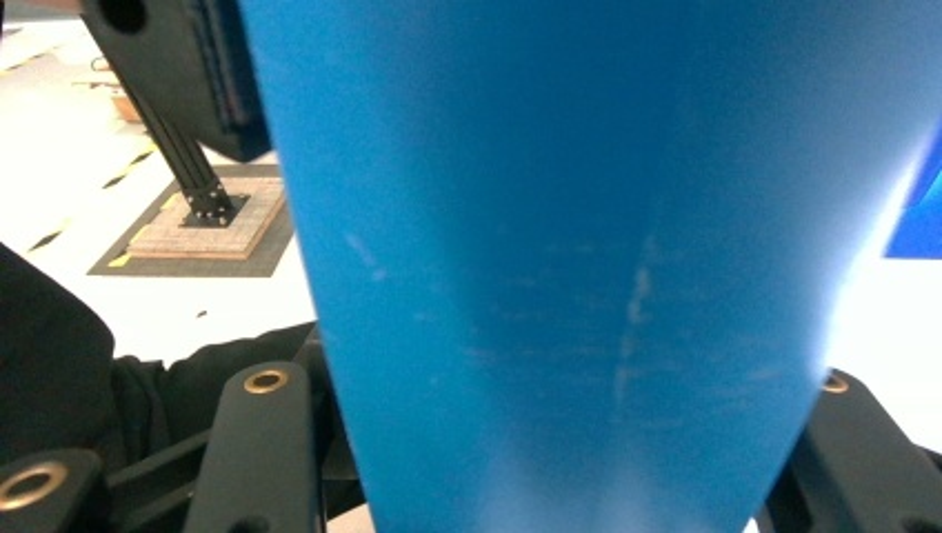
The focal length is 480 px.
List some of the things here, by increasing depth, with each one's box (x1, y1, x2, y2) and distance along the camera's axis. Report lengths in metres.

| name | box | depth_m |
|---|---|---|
| blue object | [242, 0, 942, 533] | 0.046 |
| blue object | [886, 127, 942, 260] | 0.330 |
| wooden board | [129, 178, 284, 260] | 1.753 |

